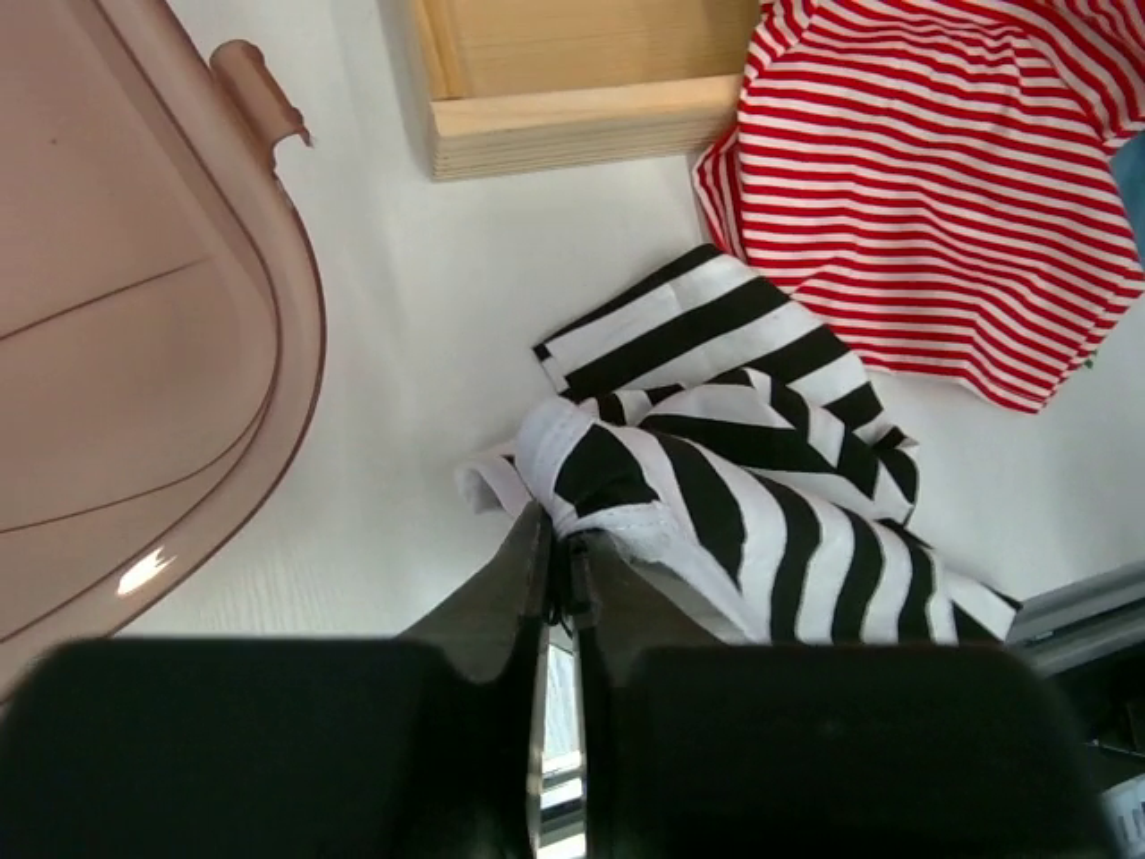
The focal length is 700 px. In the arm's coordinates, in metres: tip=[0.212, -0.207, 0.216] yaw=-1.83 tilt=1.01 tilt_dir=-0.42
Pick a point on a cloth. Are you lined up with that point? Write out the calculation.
Cloth: at (907, 170)
Spot straight below the gripper: (468, 521)
Error right in the image: about 0.231 m
Error up in the image: about 0.195 m
Image right, in the arm's axes = (cos(yaw), sin(yaw)) = (cos(-1.83), sin(-1.83)) = (-0.256, -0.967)
Image up, in the arm's axes = (-sin(yaw), cos(yaw)) = (0.967, -0.256)
Move = error right * image right + error up * image up = 0.231 * (-0.256, -0.967) + 0.195 * (0.967, -0.256) = (0.129, -0.273) m
Goal = tip + move = (0.212, -0.207) + (0.129, -0.273) = (0.341, -0.480) m
Distance to move = sqrt(0.129^2 + (-0.273)^2) = 0.302 m
Lined up (within 0.02 m)? 0.302 >= 0.02, so no
